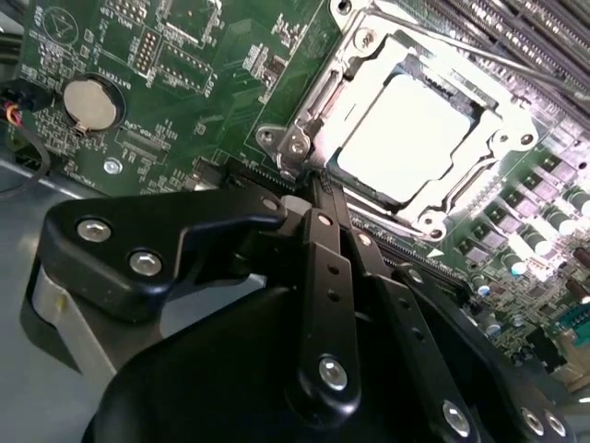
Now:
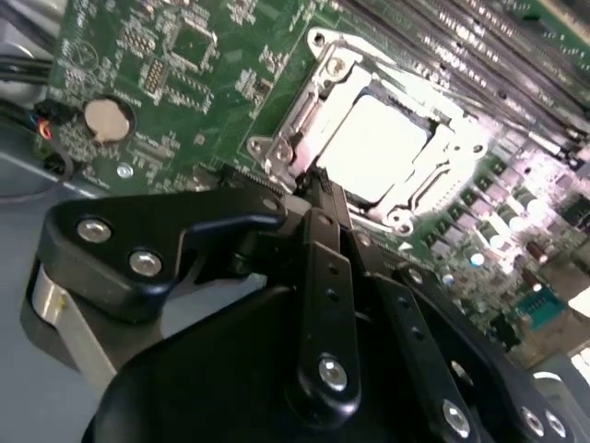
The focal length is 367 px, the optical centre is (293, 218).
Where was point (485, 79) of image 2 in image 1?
[542, 55]
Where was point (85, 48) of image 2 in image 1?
[62, 17]
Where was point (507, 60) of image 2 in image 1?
[570, 31]
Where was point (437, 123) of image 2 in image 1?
[482, 108]
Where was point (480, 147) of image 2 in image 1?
[530, 137]
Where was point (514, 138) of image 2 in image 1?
[570, 128]
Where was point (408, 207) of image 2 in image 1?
[443, 208]
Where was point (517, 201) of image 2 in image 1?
[567, 201]
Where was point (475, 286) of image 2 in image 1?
[512, 298]
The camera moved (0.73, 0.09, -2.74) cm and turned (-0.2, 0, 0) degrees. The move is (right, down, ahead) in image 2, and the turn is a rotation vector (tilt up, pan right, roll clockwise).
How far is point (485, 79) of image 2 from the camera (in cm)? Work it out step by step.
Match in image 1: (542, 55)
Lens distortion: small
Without the rotation = (542, 55) rotated by (0.2, 0, 0) degrees = (542, 53)
Parallax in x = 542 - 485 = 57 px
Pixels from centre = 542 - 293 = 249 px
Depth = (focal length * move right - pixels from centre * move ahead) / parallax = (367 * 0.73 - 249 * (-2.74)) / 57 = (267.91 - (-682.26)) / 57 = 950.17 / 57 = 16.7 cm
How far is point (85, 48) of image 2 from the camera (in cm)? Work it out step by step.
Match in image 1: (62, 17)
Lens distortion: small
Without the rotation = (62, 17) rotated by (0.2, 0, 0) degrees = (62, 15)
Parallax in y = 15 - 48 = -33 px
Pixels from centre = 15 - 218 = -203 px
Depth = (focal length * move down - pixels from centre * move ahead) / parallax = (367 * 0.09 - (-203) * (-2.74)) / (-33) = (33.03 - 556.22) / (-33) = -523.19 / (-33) = 15.9 cm
